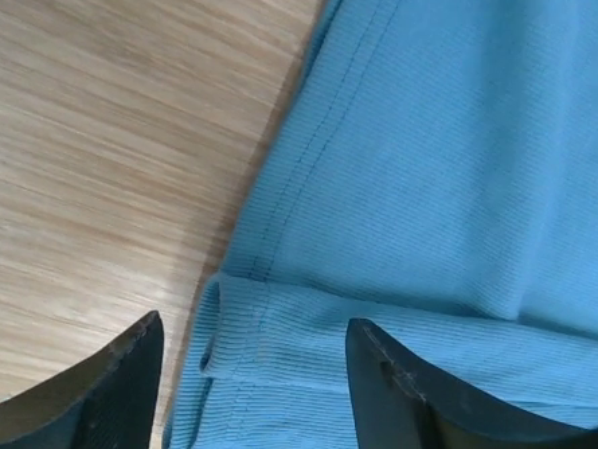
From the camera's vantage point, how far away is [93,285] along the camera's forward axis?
0.562 feet

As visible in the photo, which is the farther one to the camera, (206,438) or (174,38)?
(206,438)

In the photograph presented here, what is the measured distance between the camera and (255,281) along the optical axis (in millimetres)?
169

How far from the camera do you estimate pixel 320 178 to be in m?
0.179

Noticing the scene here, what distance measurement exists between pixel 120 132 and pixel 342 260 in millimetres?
87

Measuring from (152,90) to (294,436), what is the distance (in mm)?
135

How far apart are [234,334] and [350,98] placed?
0.083 metres

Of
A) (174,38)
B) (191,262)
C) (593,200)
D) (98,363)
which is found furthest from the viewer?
(593,200)

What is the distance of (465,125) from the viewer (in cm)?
18.7

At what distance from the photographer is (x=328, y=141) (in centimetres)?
17.5

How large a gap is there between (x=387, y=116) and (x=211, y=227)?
0.069 meters

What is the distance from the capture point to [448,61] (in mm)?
178

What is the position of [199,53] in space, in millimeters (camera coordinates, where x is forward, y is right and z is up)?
(157, -29, 50)

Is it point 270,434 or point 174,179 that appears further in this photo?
point 270,434

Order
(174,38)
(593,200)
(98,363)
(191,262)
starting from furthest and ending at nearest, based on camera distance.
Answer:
(593,200), (191,262), (174,38), (98,363)

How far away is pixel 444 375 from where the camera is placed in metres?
0.099

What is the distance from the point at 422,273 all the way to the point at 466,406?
0.122m

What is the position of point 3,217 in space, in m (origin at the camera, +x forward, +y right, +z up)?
(0.157, -0.091, 0.002)

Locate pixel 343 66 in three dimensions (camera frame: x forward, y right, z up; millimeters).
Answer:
(169, 14, 49)

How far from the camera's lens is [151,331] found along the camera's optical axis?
0.423ft

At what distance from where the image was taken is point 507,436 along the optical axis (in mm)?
65

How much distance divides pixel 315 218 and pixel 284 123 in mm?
34

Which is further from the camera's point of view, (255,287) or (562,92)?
(562,92)
